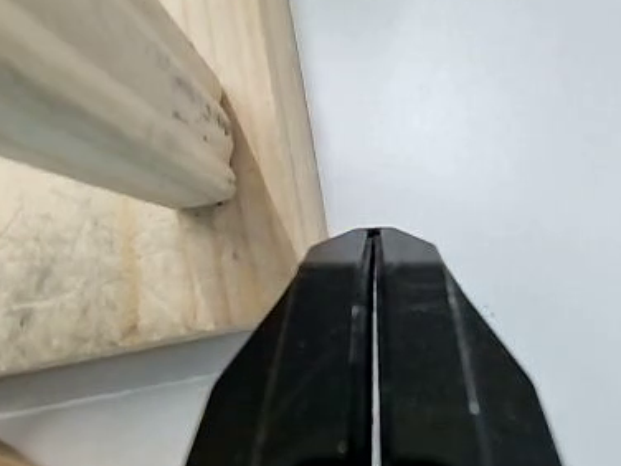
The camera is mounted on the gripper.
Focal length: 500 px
> From the camera's viewpoint, is pixel (342, 113) closer in than pixel (291, 243)? Return a boolean.
false
> Distance of pixel (225, 245) relative to pixel (195, 14)?
2.6 inches
> Report the depth value at pixel (195, 14).
5.4 inches
